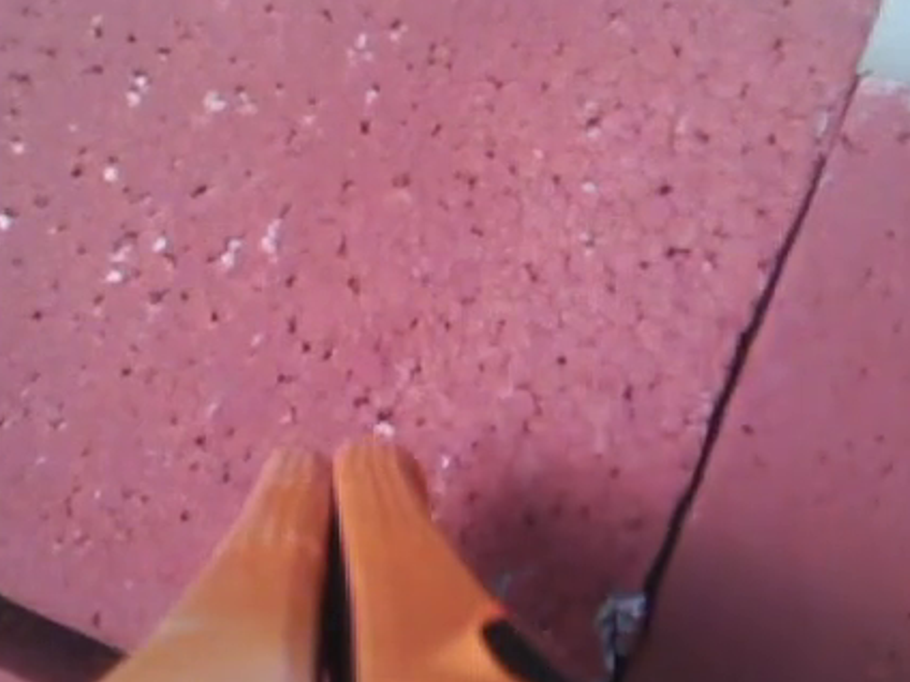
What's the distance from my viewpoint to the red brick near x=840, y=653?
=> approx. 5.3 in
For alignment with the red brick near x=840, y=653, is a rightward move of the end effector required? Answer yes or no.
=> yes
